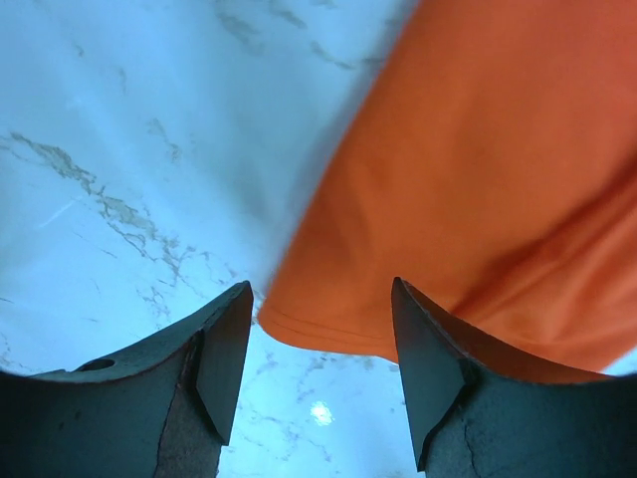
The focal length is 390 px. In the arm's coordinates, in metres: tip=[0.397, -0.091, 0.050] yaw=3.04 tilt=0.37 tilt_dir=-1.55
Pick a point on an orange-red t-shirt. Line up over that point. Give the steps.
Orange-red t-shirt: at (479, 183)
Going straight down, the gripper lands at: (323, 248)
Gap right in the image ≈ 0.065 m
Gap up in the image ≈ 0.030 m
Image right, in the arm's axes = (cos(yaw), sin(yaw)) = (cos(3.04), sin(3.04)) = (-0.995, 0.101)
Image up, in the arm's axes = (-sin(yaw), cos(yaw)) = (-0.101, -0.995)
Move = gap right × image right + gap up × image up = 0.065 × (-0.995, 0.101) + 0.030 × (-0.101, -0.995) = (-0.068, -0.023) m
Target = tip + move = (0.397, -0.091) + (-0.068, -0.023) = (0.329, -0.114) m
Distance to move = √((-0.068)² + (-0.023)²) = 0.072 m
Lined up to begin with (within 0.02 m)? 0.072 ≥ 0.02, so no
